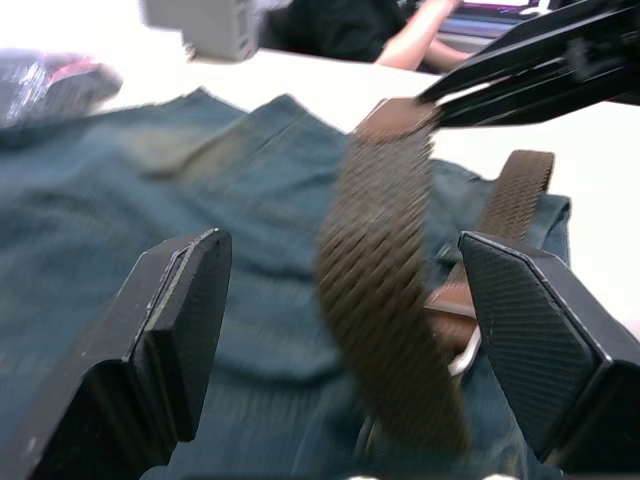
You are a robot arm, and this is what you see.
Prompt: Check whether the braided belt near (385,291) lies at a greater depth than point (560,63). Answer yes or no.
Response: no

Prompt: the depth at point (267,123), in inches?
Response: Roughly 17.6 in.

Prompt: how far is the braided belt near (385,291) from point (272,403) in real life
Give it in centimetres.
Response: I get 11.3 cm.

